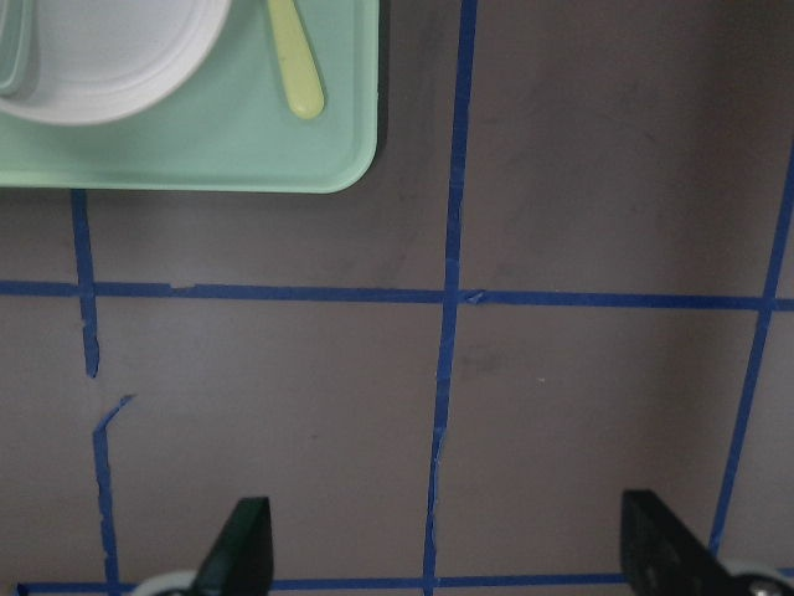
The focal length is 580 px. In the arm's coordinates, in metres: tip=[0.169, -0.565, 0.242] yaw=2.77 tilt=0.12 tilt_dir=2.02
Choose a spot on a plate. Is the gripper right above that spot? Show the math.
Plate: pixel (108, 58)
Spot straight below the gripper: (389, 318)
Gap right in the image ≈ -0.167 m
Gap up in the image ≈ 0.170 m
Image right, in the arm's axes = (cos(yaw), sin(yaw)) = (cos(2.77), sin(2.77)) = (-0.932, 0.363)
Image up, in the arm's axes = (-sin(yaw), cos(yaw)) = (-0.363, -0.932)
Move = gap right × image right + gap up × image up = -0.167 × (-0.932, 0.363) + 0.170 × (-0.363, -0.932) = (0.094, -0.219) m
Goal = tip + move = (0.169, -0.565) + (0.094, -0.219) = (0.263, -0.784) m
Length of the move = √(0.094² + (-0.219)²) = 0.238 m
Lined up (within 0.02 m)? 0.238 ≥ 0.02, so no
